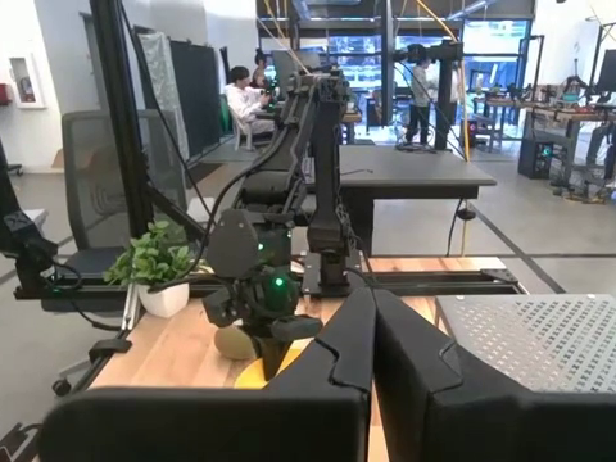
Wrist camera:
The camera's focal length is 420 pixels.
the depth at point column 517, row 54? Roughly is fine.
204 in
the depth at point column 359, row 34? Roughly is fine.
198 in
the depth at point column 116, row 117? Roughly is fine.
29 in
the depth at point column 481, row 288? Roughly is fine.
33 in
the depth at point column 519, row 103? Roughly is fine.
198 in
